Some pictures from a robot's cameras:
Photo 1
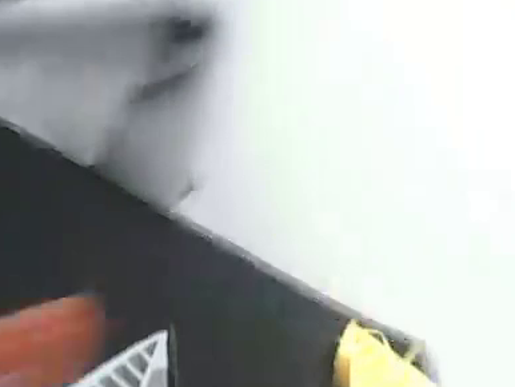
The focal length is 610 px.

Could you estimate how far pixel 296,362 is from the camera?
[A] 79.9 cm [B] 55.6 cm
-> B
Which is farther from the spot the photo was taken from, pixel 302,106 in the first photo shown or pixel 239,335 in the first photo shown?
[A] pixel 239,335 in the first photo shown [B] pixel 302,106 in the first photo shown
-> B
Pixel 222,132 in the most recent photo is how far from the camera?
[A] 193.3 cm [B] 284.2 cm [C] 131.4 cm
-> C
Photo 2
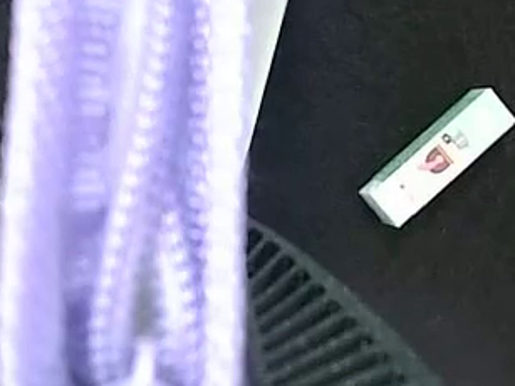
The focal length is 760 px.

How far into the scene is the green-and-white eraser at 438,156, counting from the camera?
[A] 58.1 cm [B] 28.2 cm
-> B
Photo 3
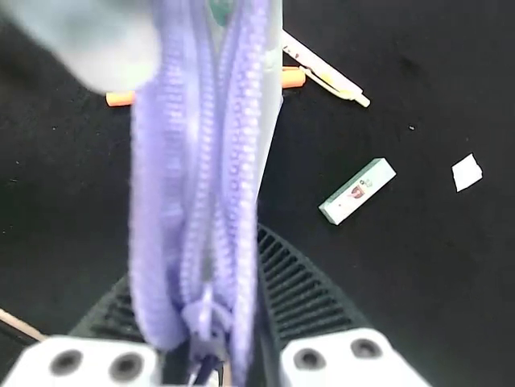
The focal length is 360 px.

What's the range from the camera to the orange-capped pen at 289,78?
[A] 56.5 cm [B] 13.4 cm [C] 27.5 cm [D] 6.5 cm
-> C
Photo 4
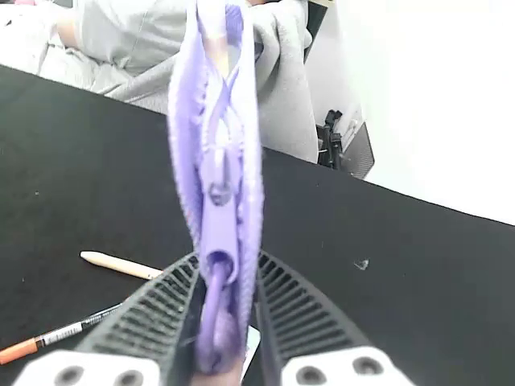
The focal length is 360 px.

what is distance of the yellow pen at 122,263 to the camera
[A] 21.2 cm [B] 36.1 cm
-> B
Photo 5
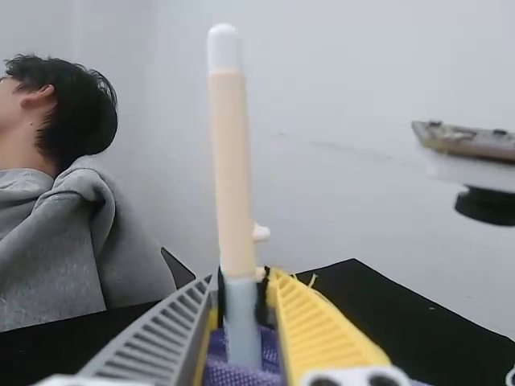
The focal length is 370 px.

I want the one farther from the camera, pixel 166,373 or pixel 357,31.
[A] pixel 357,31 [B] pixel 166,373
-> A
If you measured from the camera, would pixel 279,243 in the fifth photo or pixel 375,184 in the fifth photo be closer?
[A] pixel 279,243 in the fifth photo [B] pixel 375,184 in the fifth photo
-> B
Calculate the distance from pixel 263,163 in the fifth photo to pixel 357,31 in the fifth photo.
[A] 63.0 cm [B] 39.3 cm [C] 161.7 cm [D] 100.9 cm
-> B
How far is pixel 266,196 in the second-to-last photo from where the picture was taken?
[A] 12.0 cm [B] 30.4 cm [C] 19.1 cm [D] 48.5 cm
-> D
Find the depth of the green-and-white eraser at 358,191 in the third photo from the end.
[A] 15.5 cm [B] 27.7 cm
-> B
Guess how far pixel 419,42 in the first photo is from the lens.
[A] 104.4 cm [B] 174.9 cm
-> A
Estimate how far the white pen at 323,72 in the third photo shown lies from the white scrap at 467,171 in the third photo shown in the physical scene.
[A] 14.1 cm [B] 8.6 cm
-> A
